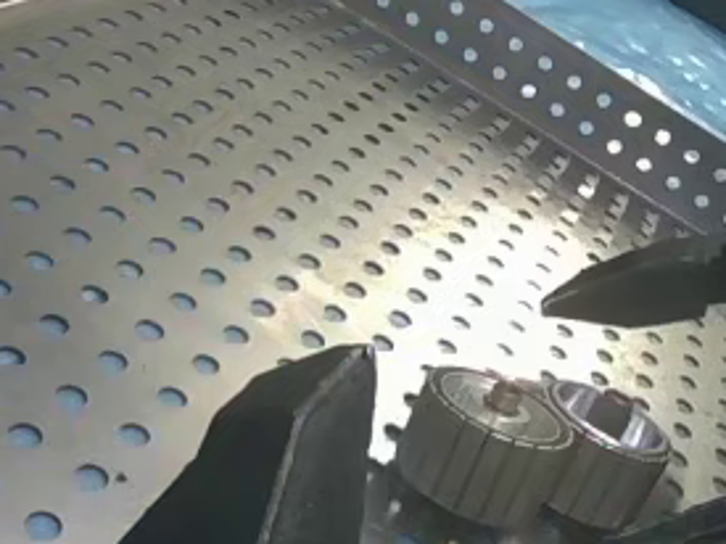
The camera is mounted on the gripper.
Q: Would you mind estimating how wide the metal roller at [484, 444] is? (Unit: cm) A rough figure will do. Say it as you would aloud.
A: Four centimetres
